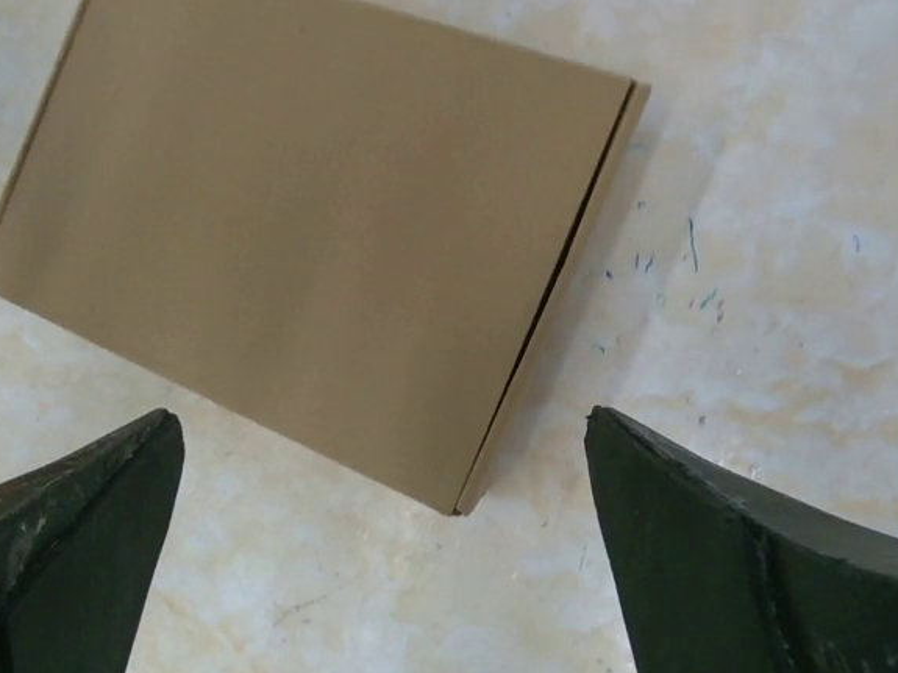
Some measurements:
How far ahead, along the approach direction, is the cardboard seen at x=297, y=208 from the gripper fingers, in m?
0.141
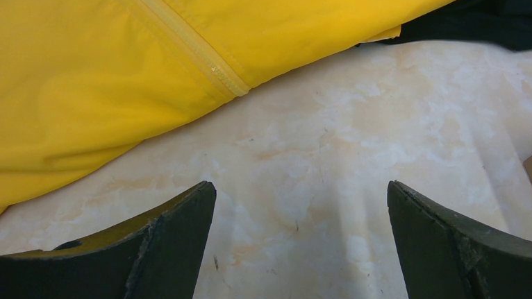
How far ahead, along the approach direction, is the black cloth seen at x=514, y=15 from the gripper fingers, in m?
0.184
